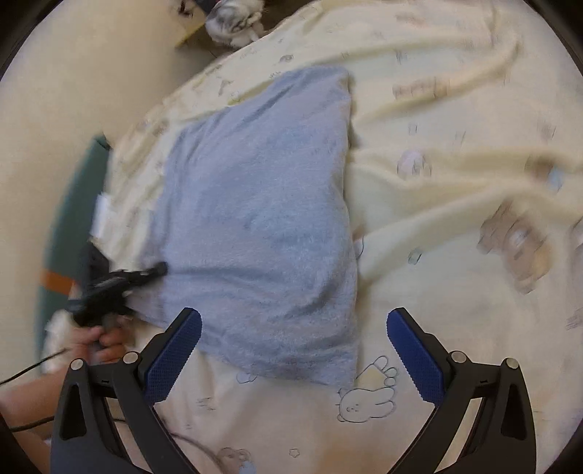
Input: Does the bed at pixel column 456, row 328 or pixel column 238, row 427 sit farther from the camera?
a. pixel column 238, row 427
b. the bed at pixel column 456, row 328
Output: a. pixel column 238, row 427
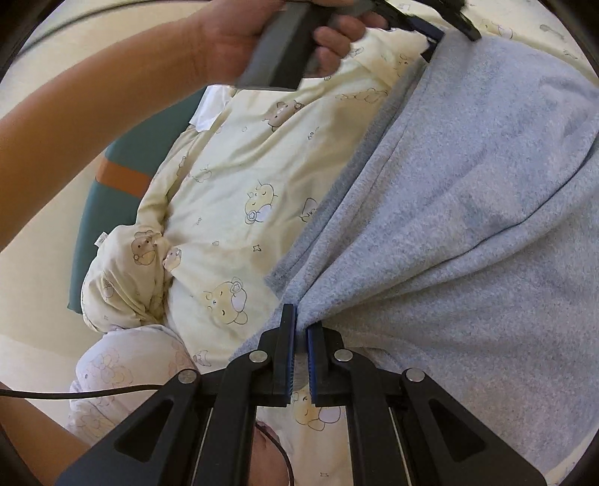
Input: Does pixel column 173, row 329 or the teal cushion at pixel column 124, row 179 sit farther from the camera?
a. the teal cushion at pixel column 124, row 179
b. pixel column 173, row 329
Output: a. the teal cushion at pixel column 124, row 179
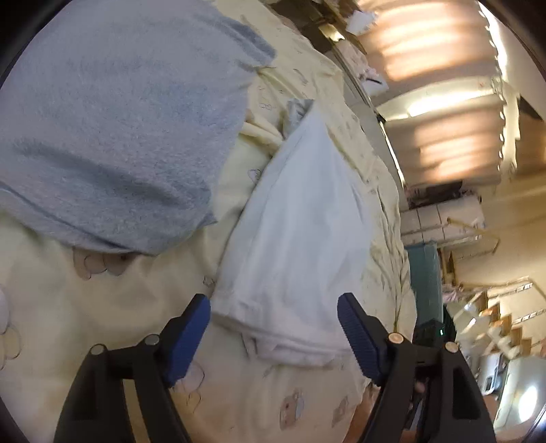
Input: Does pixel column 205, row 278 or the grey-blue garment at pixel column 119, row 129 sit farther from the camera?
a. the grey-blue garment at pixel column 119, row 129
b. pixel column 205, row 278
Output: b. pixel column 205, row 278
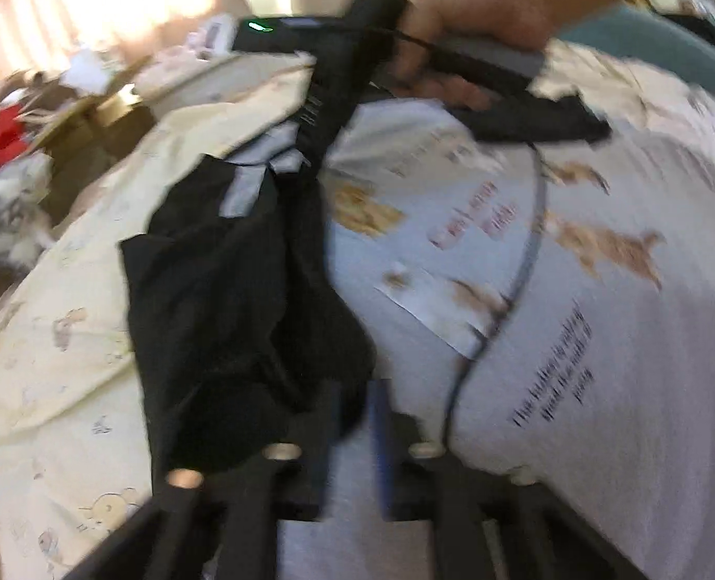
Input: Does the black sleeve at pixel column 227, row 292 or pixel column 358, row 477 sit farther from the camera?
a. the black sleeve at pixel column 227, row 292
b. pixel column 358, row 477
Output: a. the black sleeve at pixel column 227, row 292
